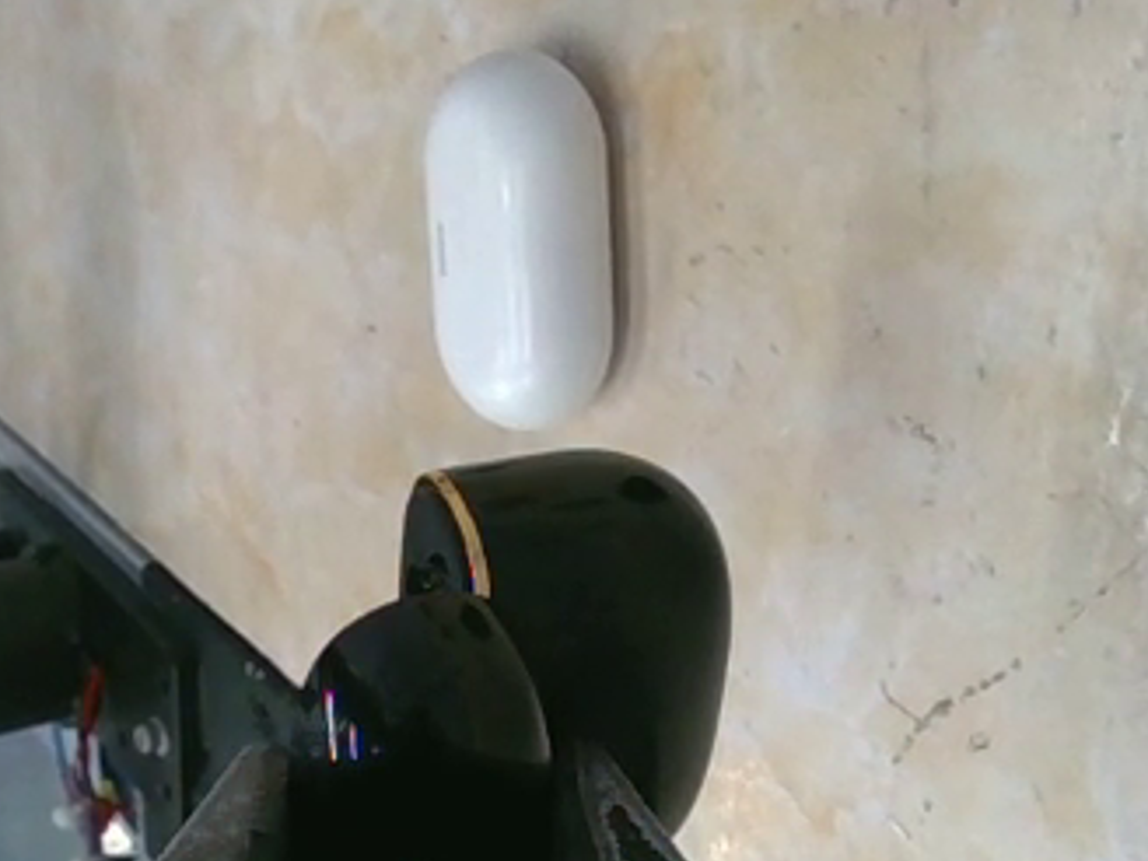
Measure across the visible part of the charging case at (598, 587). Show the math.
True span ≈ 3.3 cm
Edge pixels: (468, 466), (719, 700)
Span in the image = √((719 − 468)² + (700 − 466)²) = 343 px
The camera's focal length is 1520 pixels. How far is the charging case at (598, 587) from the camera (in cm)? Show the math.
Depth = focal length × true span ÷ span in the image = 1520 × 3.3 ÷ 343 = 14.6 cm
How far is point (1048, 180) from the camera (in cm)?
19.7
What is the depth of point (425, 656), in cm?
12.5
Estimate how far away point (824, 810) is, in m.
0.26
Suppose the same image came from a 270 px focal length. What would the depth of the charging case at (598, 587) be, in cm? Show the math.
Depth = focal length × true span ÷ span in the image = 270 × 3.3 ÷ 343 = 2.6 cm
